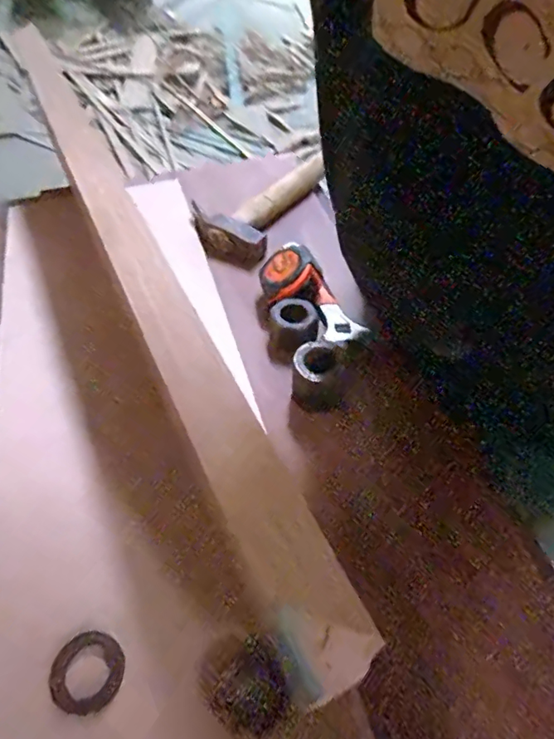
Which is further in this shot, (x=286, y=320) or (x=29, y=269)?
(x=29, y=269)

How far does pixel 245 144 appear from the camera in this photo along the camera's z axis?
2.544m

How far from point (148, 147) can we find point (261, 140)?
1.928 feet

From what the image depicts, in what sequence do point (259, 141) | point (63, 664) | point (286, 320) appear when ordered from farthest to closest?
point (259, 141) → point (286, 320) → point (63, 664)

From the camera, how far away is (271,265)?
1.737 ft

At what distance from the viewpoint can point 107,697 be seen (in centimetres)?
31.0

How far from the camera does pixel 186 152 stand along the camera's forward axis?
237.9 centimetres

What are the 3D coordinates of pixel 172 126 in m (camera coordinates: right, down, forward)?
(-0.551, -1.275, 2.578)

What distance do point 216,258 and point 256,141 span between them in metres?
2.268

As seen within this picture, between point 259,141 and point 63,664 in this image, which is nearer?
point 63,664

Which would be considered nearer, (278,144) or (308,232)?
(308,232)

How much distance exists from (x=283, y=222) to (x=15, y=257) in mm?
369

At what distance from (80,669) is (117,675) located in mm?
23

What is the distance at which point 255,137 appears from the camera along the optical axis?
2.617 meters

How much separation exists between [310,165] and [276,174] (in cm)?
206.1

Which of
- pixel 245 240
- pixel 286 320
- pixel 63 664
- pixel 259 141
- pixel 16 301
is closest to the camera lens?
pixel 63 664

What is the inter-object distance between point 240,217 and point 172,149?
205.5 centimetres

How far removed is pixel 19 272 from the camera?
670 mm

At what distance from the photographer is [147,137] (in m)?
2.591

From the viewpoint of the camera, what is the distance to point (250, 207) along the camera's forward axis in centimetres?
62.3

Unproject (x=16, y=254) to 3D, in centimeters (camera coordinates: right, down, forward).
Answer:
(-35.3, -15.5, 66.4)

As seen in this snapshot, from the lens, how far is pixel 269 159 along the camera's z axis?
2.534 m

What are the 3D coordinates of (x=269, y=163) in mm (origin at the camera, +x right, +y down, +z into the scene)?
(-36, -1057, 2525)
